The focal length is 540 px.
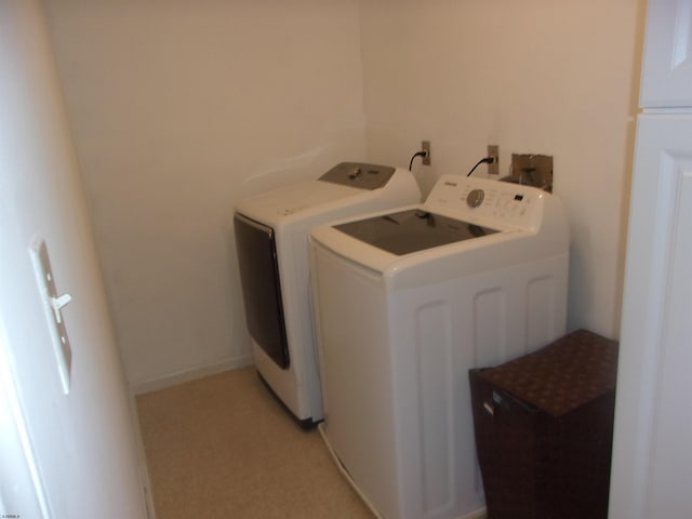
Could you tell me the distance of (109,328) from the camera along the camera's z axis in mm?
1781

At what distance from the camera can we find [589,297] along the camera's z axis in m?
1.70

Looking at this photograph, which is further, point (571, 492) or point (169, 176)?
point (169, 176)

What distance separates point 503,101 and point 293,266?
964 millimetres

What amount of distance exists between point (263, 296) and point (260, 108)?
948mm

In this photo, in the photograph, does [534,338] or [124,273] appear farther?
[124,273]

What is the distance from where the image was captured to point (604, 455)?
1406 mm

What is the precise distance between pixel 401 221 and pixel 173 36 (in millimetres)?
1370

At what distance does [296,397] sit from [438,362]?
0.89 m

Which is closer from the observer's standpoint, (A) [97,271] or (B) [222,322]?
(A) [97,271]

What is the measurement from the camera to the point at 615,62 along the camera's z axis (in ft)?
4.83

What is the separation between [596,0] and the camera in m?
1.49

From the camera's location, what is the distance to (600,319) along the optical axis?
1.67 metres

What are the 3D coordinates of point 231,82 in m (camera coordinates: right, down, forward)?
(-0.53, -0.82, 2.50)

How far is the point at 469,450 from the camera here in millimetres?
1616

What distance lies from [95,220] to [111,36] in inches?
31.2

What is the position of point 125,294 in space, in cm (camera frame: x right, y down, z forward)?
(-104, 17, 254)

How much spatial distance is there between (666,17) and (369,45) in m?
2.01

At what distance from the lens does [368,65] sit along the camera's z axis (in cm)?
269

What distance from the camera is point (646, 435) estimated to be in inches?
38.4

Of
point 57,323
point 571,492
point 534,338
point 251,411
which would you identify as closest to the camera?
point 57,323

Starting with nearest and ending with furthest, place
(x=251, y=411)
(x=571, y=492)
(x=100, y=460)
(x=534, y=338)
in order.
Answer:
(x=100, y=460)
(x=571, y=492)
(x=534, y=338)
(x=251, y=411)

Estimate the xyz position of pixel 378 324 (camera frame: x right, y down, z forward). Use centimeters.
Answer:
(9, 18, 144)
